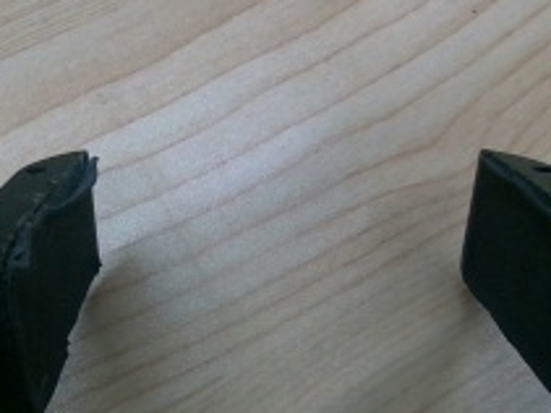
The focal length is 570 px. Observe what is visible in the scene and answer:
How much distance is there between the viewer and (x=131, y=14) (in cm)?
13.4

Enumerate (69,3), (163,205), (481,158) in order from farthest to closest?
1. (69,3)
2. (163,205)
3. (481,158)

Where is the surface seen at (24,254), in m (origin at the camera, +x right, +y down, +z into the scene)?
(-0.031, 0.006, 0.067)

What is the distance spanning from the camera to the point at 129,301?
0.342 feet

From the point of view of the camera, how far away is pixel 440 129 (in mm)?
124

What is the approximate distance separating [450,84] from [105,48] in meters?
0.08

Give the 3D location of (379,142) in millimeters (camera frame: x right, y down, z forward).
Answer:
(22, -14, 121)

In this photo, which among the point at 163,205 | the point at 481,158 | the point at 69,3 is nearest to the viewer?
the point at 481,158

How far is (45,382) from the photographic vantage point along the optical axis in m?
0.07

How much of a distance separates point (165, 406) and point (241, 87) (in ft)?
0.23

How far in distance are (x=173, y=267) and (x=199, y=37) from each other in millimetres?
56

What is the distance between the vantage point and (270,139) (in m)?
0.12

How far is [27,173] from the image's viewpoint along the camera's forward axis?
0.08 m

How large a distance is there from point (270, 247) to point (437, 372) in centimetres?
3.8

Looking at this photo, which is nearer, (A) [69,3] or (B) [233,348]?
(B) [233,348]

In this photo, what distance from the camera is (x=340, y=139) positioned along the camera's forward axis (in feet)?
0.40

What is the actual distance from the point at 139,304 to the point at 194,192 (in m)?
0.03

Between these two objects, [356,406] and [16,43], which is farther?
[16,43]

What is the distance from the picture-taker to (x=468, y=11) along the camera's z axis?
138 millimetres

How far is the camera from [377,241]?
11.2cm

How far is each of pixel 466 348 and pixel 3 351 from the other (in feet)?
0.25

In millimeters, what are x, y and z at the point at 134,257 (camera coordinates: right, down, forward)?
(-27, 10, 108)

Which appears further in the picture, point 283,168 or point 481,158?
point 283,168
